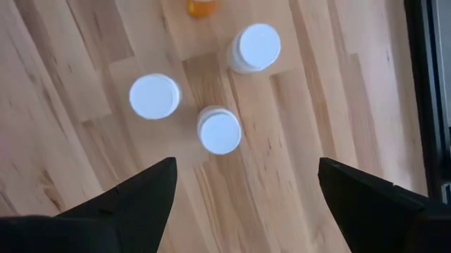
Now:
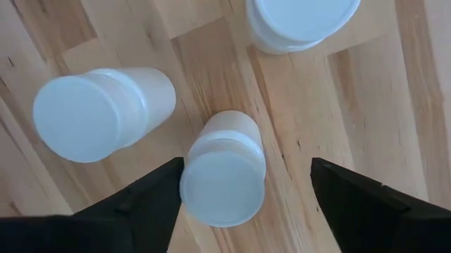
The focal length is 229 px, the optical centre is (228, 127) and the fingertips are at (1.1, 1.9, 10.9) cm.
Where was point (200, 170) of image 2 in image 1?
[212, 124]
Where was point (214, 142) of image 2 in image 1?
[215, 113]
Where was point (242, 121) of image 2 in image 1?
[225, 109]
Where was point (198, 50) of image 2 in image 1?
[197, 68]
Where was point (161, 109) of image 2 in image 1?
[180, 99]
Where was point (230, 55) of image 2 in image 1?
[216, 73]
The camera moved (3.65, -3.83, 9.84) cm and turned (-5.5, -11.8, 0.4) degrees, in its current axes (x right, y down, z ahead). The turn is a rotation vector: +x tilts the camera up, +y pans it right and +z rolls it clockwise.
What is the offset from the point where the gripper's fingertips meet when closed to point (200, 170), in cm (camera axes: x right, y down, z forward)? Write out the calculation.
In image 1: (212, 124)
Lens distortion: small
With the camera's turn undone = (212, 124) rotated by (5.5, 11.8, -0.4) degrees = (259, 102)
Parallax in y = 102 - 170 = -68 px
Pixels from centre = 102 - 127 = -25 px
Depth = (focal length * move down - pixels from centre * move ahead) / parallax = (229 * (-3.83) - (-25) * 9.84) / (-68) = (-877.07 - (-246)) / (-68) = -631.07 / (-68) = 9.3 cm
Right of the camera = (x - centre x) * depth / focal length = (200 - 228) * 9.3 / 229 = -1.1 cm
Down from the camera = (y - centre y) * depth / focal length = (170 - 127) * 9.3 / 229 = 1.7 cm
Offset = (right, down, depth) - fingertips = (-1.1, 1.7, 9.3) - (1.1, 1.9, 10.9) = (-2.2, -0.2, -1.6) cm
Is that point where the fingertips would close? maybe
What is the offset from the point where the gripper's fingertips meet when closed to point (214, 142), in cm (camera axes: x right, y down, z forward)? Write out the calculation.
In image 1: (215, 113)
Lens distortion: small
With the camera's turn undone = (215, 113) rotated by (5.5, 11.8, -0.4) degrees = (262, 90)
Parallax in y = 90 - 142 = -52 px
Pixels from centre = 90 - 127 = -37 px
Depth = (focal length * move down - pixels from centre * move ahead) / parallax = (229 * (-3.83) - (-37) * 9.84) / (-52) = (-877.07 - (-364.08)) / (-52) = -512.99 / (-52) = 9.9 cm
Right of the camera = (x - centre x) * depth / focal length = (214 - 228) * 9.9 / 229 = -0.6 cm
Down from the camera = (y - centre y) * depth / focal length = (142 - 127) * 9.9 / 229 = 0.6 cm
Offset = (right, down, depth) - fingertips = (-0.6, 0.6, 9.9) - (1.1, 1.9, 10.9) = (-1.7, -1.3, -1.0) cm
Is that point where the fingertips would close? maybe
